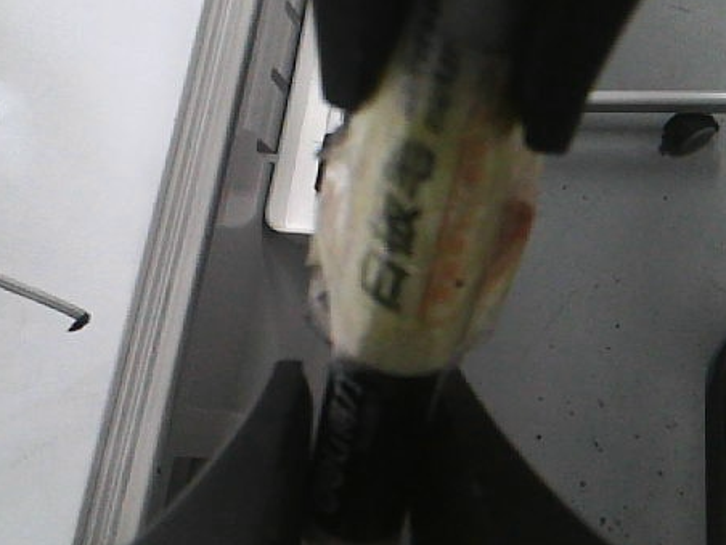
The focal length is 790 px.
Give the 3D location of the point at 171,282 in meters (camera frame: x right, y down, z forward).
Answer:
(-0.060, 0.003, 0.250)

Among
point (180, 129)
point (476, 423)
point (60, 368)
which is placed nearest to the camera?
point (476, 423)

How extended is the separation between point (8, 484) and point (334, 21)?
195 mm

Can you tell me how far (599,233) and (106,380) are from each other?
0.89 meters

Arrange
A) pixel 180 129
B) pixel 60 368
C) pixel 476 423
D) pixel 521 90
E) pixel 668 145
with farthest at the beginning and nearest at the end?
pixel 668 145
pixel 180 129
pixel 60 368
pixel 476 423
pixel 521 90

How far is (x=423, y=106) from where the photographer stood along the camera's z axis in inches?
3.07

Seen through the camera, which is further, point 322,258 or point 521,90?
point 322,258

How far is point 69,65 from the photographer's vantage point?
0.789ft

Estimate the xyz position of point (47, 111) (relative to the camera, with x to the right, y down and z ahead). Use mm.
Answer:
(-95, -48, 236)

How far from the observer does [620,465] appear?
0.96 meters

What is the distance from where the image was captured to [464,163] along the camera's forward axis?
8.2 centimetres

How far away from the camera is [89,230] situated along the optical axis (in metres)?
0.24

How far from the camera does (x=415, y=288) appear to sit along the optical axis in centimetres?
8.9

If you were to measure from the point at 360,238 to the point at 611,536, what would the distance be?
94.8 centimetres

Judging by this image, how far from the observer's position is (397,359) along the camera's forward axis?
9.4 centimetres

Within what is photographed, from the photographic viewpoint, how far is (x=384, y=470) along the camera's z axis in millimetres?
100

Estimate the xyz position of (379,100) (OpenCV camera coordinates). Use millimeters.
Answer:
(2, -18, 80)

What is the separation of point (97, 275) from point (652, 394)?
85.4cm

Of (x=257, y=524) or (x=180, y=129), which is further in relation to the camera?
(x=180, y=129)

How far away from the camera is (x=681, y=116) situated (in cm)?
101.0

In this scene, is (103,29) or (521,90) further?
(103,29)

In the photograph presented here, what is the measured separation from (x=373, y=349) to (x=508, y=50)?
0.04 m

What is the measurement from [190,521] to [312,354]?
39.1 cm
